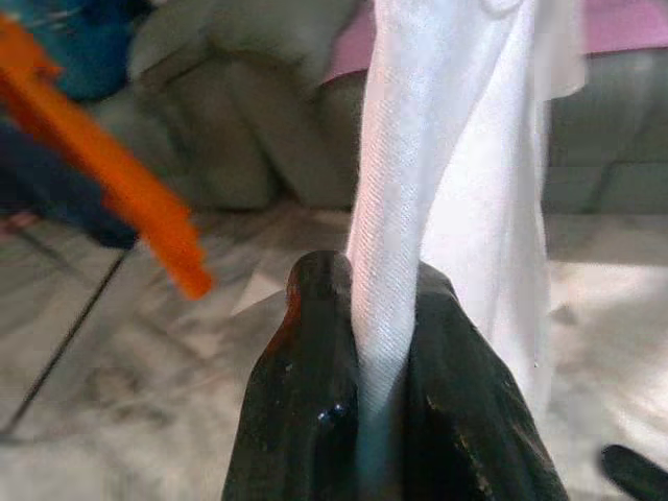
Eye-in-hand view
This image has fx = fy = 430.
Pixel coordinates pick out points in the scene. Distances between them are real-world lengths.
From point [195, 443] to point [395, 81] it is 0.916 m.
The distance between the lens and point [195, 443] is 0.830 m.
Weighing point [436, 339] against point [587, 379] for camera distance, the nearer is point [436, 339].
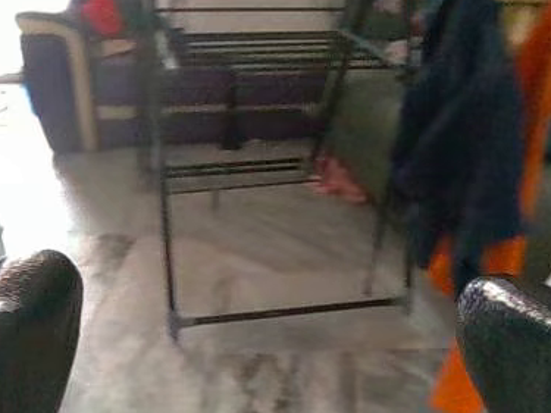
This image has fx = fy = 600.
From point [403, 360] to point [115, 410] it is 0.572 m.
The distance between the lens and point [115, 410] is 1.018 m.
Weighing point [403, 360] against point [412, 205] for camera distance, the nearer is point [412, 205].
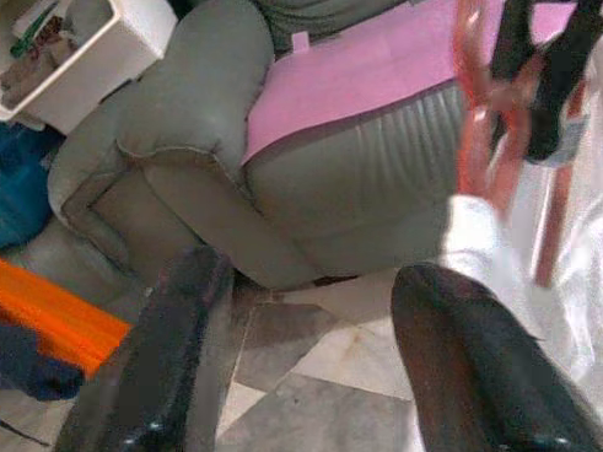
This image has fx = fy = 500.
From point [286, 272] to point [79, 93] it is 0.560 m.
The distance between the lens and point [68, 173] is 0.910 m.
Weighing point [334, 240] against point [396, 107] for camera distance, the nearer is point [396, 107].
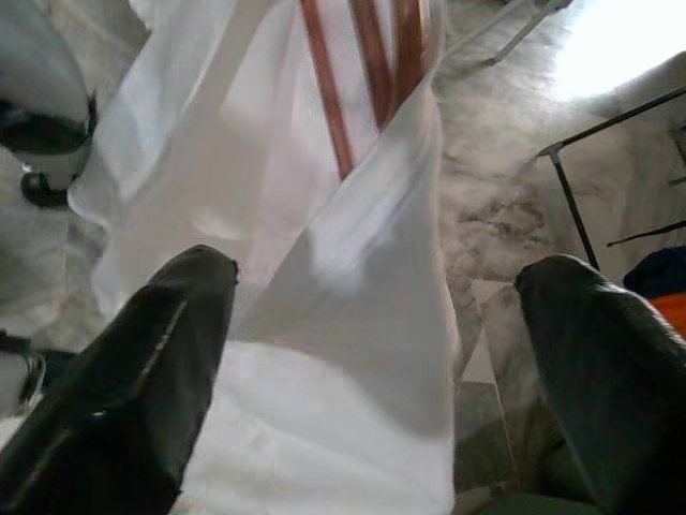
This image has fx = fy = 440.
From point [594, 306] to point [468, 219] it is 1.012 m.
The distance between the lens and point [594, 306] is 0.076 m.
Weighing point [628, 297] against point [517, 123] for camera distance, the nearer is point [628, 297].
